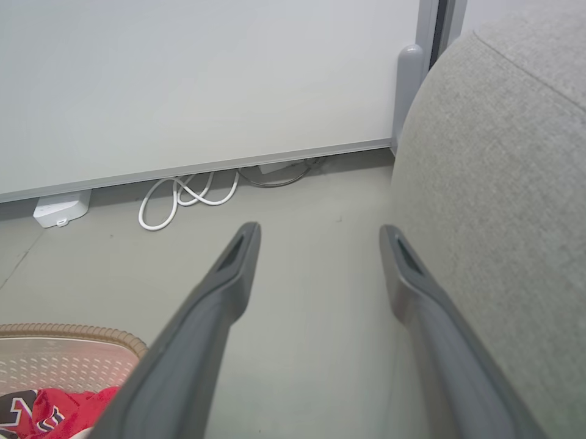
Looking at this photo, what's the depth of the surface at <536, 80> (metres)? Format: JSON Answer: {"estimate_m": 0.130}
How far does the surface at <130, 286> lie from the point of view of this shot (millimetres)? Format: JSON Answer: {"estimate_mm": 503}
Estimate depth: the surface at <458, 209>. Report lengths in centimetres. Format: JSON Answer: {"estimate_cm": 16.2}
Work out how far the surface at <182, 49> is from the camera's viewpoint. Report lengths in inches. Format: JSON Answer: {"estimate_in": 17.2}
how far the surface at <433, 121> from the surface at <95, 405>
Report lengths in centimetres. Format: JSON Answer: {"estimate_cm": 42.6}
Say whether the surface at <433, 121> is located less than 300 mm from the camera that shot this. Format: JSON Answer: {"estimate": true}
